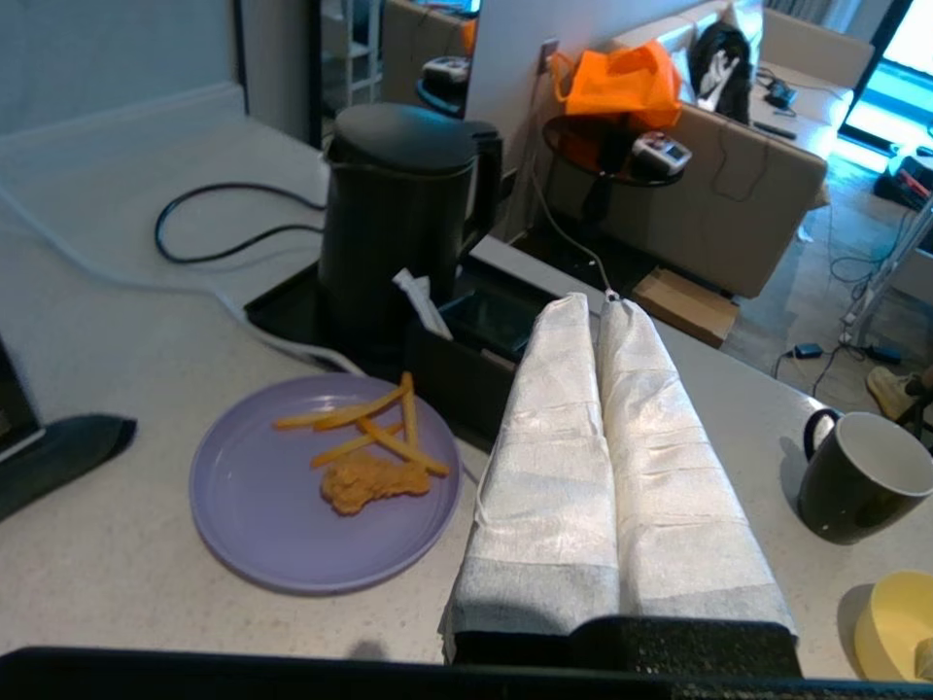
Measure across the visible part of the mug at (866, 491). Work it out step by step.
Real size ≈ 10.8 cm
Edge pixels: (862, 538), (875, 414)
Size in the image = √((875 − 862)² + (538 − 414)²) = 125 px
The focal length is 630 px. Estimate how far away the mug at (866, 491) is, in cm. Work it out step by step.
Depth = focal length × real size / size in the image = 630 × 10.8 / 125 = 54.4 cm
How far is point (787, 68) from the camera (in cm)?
375.9
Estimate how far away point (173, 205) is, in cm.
70.6
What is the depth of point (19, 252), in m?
0.595
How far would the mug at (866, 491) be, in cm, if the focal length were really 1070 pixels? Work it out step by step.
Depth = focal length × real size / size in the image = 1070 × 10.8 / 125 = 92.4 cm
